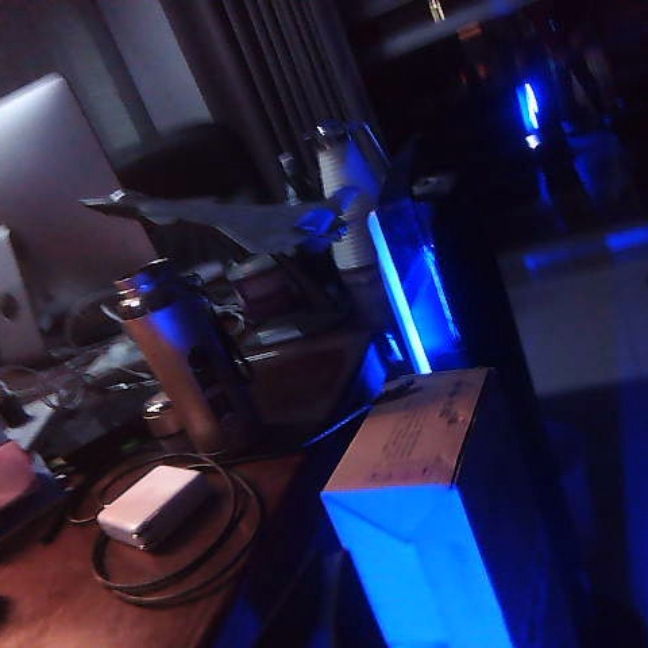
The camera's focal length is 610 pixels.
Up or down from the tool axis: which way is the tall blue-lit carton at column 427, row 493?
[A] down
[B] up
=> [A]
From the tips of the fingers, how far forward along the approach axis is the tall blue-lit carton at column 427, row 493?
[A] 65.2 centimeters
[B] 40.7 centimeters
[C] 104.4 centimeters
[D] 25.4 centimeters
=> [D]
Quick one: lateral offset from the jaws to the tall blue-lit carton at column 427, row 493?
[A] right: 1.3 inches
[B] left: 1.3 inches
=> [A]
